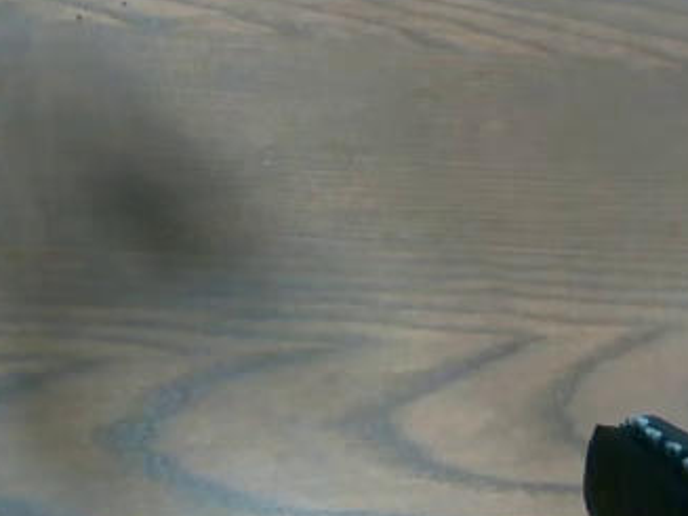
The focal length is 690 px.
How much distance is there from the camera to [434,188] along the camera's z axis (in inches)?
14.94

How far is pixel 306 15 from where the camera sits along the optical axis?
392 millimetres

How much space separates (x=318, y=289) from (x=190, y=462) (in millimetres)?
100

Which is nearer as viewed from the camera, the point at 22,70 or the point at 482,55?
the point at 22,70

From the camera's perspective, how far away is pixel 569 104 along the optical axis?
1.425 ft

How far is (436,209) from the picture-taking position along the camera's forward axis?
375mm

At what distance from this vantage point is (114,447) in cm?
28.3

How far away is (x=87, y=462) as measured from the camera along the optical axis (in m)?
0.278

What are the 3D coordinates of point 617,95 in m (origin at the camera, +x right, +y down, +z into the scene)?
(0.175, -0.105, 0.450)

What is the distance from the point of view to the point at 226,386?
0.307 metres

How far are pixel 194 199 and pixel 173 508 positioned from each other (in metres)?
0.141

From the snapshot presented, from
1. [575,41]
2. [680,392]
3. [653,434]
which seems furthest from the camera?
[575,41]

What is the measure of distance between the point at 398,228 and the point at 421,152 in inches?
1.98

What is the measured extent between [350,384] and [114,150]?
160 millimetres

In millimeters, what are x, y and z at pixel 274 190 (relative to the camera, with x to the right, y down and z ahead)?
(-36, -35, 347)

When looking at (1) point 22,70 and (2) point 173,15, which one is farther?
(2) point 173,15

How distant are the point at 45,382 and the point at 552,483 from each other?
239 millimetres

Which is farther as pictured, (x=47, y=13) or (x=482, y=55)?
(x=482, y=55)

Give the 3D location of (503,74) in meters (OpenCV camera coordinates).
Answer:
(0.098, -0.113, 0.425)

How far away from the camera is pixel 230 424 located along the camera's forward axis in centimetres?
30.2

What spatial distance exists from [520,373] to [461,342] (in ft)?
0.113

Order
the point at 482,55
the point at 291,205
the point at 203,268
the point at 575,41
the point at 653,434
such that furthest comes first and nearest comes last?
the point at 575,41 → the point at 482,55 → the point at 291,205 → the point at 203,268 → the point at 653,434

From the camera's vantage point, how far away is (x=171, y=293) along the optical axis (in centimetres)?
31.2
